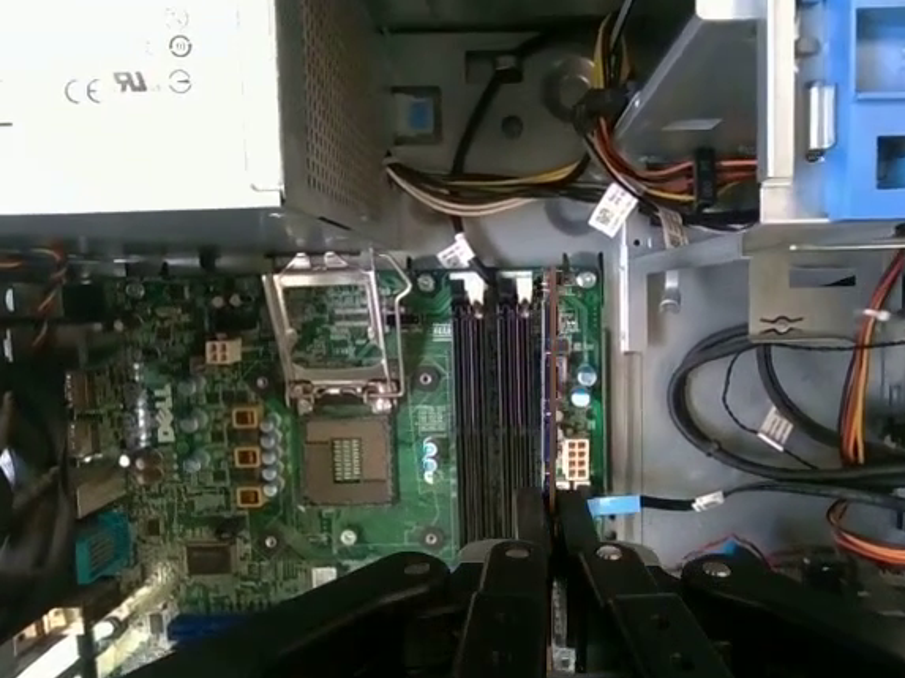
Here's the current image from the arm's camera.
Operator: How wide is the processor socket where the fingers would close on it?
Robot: 1.6 in
